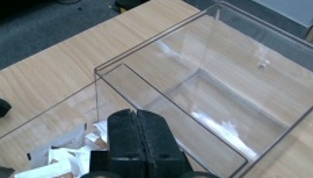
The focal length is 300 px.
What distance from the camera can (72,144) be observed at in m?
0.286

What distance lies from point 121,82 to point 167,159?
205 millimetres

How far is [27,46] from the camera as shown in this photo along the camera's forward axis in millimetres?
1336

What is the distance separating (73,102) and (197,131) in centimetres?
11.1

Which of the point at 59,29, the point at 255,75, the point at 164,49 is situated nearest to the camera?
the point at 164,49

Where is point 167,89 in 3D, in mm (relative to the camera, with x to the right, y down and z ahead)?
(13, 1, 416)

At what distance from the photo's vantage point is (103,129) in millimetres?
290

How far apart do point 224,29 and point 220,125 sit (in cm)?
11.8

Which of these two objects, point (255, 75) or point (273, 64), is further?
point (255, 75)

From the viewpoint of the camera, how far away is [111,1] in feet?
5.416

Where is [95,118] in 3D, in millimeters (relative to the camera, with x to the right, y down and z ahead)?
(-65, 32, 308)

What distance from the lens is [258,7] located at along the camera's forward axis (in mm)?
1641

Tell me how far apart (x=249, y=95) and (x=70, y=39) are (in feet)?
0.917

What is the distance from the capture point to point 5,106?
1.116ft

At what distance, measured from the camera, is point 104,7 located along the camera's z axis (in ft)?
5.286

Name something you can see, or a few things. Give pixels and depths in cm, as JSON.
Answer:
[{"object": "box", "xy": [229, 10], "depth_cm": 37.1}]

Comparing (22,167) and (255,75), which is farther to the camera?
(255,75)

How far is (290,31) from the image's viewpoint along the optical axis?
151.5cm
